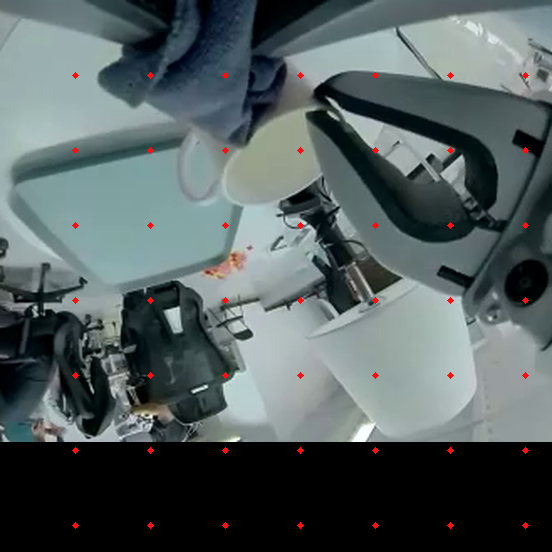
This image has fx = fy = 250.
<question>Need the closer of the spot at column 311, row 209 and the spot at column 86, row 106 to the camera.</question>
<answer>spot at column 86, row 106</answer>
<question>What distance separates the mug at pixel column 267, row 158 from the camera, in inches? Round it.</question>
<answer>7</answer>
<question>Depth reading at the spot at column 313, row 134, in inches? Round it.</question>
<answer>5</answer>
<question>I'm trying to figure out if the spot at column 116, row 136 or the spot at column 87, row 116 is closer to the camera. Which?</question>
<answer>spot at column 87, row 116</answer>
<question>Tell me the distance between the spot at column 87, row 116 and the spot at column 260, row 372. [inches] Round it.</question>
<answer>199</answer>
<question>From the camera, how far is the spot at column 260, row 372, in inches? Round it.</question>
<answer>171</answer>
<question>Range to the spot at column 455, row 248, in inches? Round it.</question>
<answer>4</answer>
